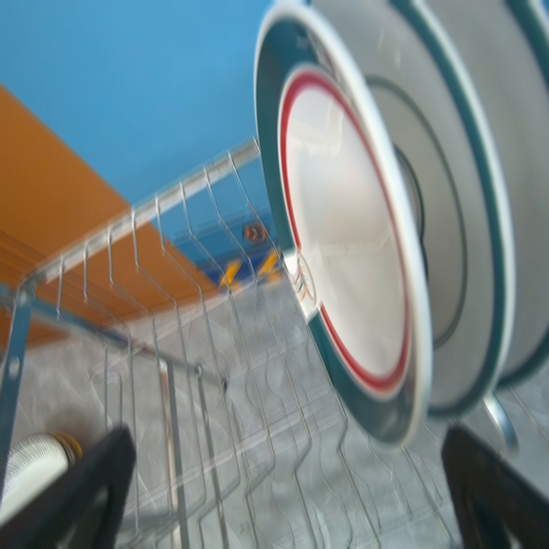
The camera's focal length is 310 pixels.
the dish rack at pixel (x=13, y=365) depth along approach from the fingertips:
10 cm
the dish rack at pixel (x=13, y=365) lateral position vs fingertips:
left 20 cm
